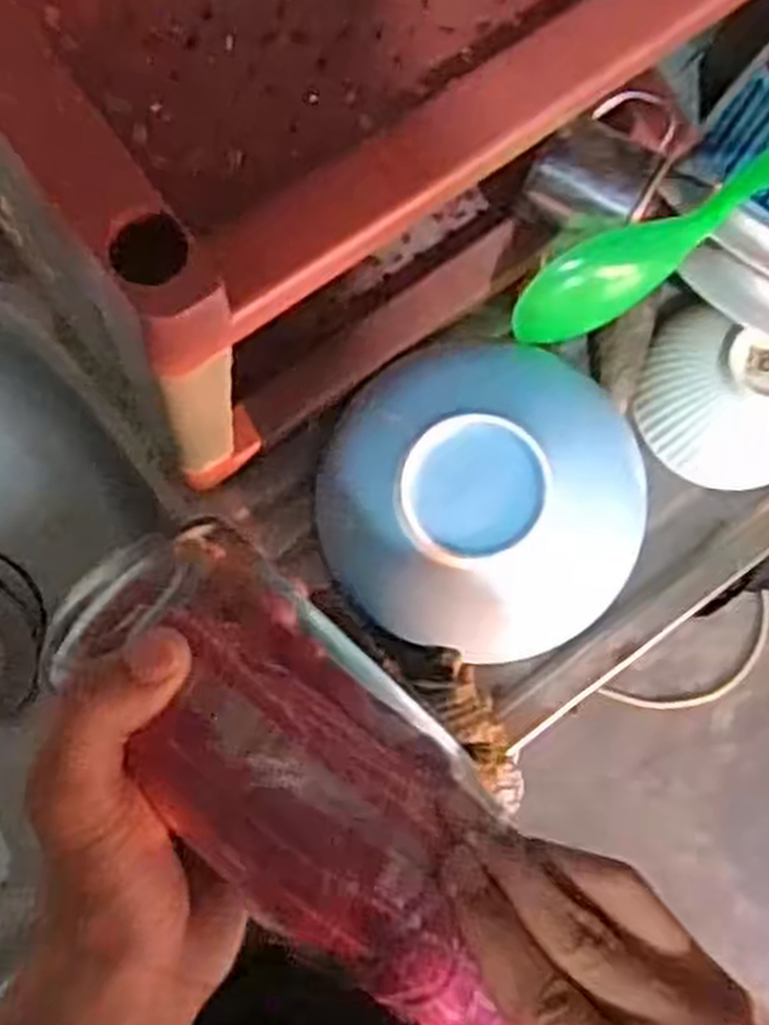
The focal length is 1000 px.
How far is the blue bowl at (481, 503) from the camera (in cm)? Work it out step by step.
Endpoints: (313, 503), (649, 503)
Physical size ~ 17.1 cm
Size in pixels = 649 - 313 = 336 px
Distance from the camera = focal length * physical size / size in pixels = 1000 * 17.1 / 336 = 50.9 cm
